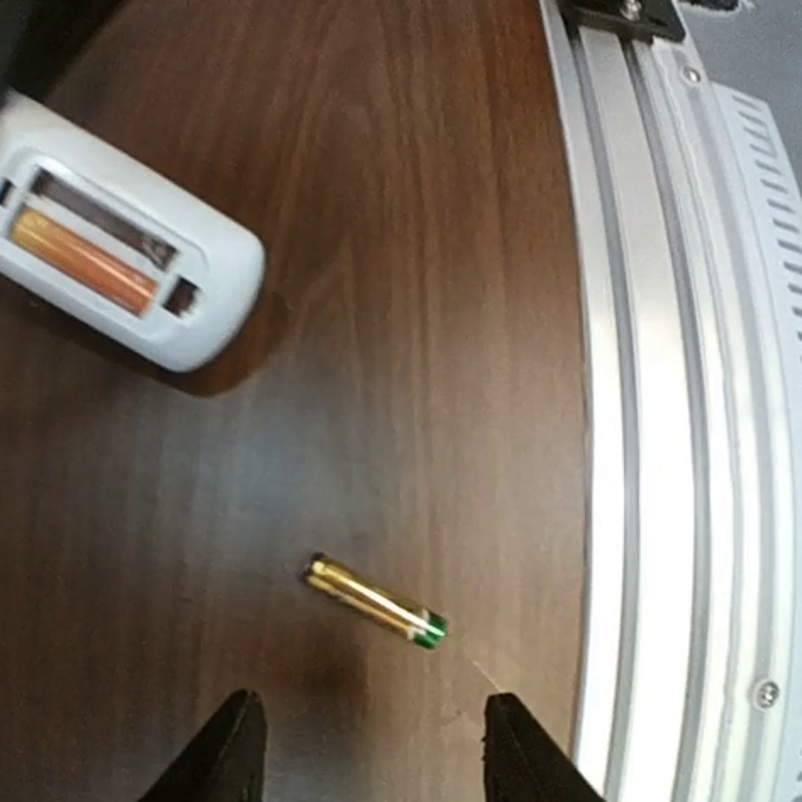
Does the left side of the frame lie nearer to the orange battery at pixel (78, 258) than the right side does?
A. yes
B. no
A
With x increasing toward the image's left edge, which of the golden battery at pixel (411, 619) or the orange battery at pixel (78, 258) has the larger x?
A. the orange battery
B. the golden battery
A
